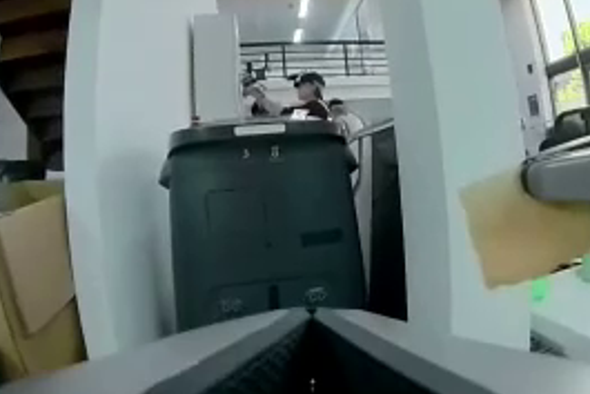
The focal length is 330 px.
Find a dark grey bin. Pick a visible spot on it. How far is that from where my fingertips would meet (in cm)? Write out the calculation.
Where the fingertips would meet: pixel (338, 304), depth ~ 11.0 cm
Dark grey bin: pixel (263, 221), depth ~ 88.7 cm
Forward = object depth - fingertip depth = 88.7 - 11.0 = 77.7 cm
Right of the fingertips ~ -14.7 cm
Down from the fingertips ~ 13.8 cm
Straight-line distance = sqrt(forward**2 + right**2 + down**2) = sqrt(77.7**2 + (-14.7)**2 + 13.8**2) = 80.3 cm
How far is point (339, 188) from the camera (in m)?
0.966
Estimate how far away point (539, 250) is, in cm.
18.8
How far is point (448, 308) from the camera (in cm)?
62.4
